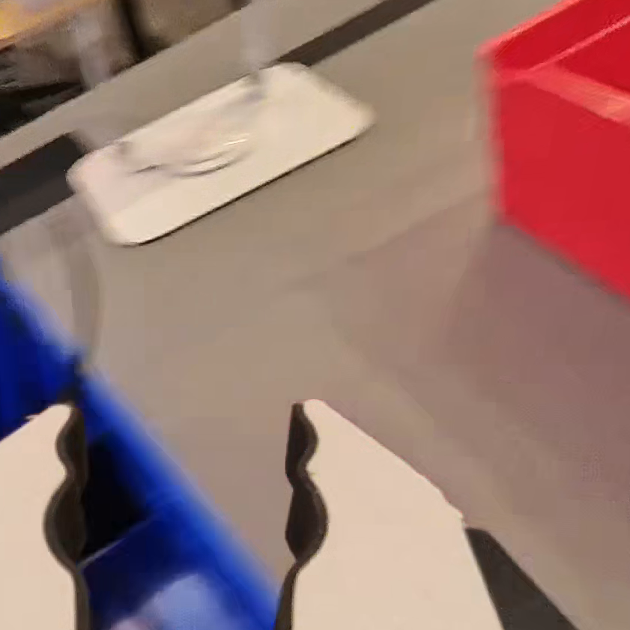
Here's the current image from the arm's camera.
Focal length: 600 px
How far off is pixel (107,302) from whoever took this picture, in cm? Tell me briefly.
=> The distance from the camera to pixel (107,302) is 44.4 centimetres.
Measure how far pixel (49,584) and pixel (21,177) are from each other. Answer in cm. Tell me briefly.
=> Going straight from pixel (49,584) to pixel (21,177) covers 61.5 centimetres.
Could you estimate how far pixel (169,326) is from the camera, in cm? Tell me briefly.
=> Looking through the camera, pixel (169,326) is about 41.7 centimetres away.
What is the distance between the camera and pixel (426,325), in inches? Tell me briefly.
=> The depth of pixel (426,325) is 15.3 inches.
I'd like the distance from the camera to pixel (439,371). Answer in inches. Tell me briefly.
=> Along the camera's viewing axis, pixel (439,371) is 14.3 inches out.
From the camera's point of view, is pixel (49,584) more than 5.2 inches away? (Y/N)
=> N.
